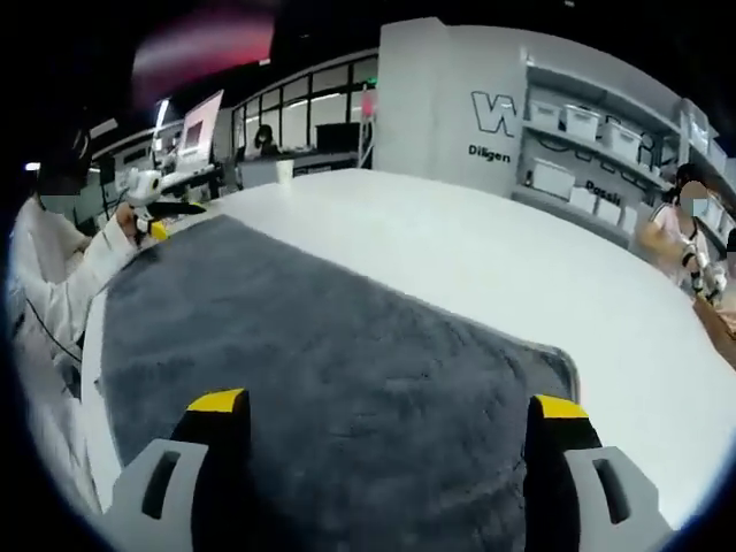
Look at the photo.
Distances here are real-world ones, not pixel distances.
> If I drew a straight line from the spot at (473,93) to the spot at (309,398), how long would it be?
~2.89 m.
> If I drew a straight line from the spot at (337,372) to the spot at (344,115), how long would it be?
~4.38 m.
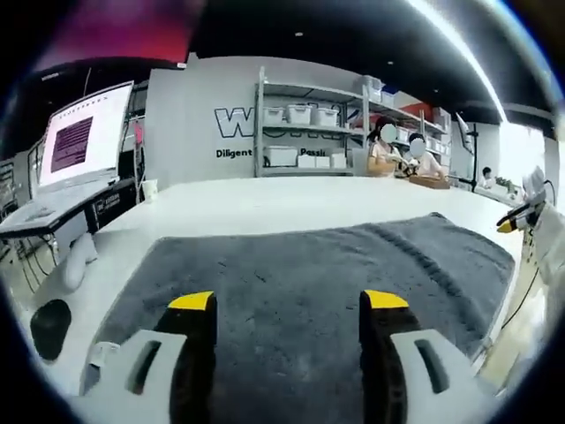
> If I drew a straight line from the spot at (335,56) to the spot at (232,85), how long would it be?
~1.80 m.
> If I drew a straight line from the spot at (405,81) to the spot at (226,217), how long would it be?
~4.44 m.
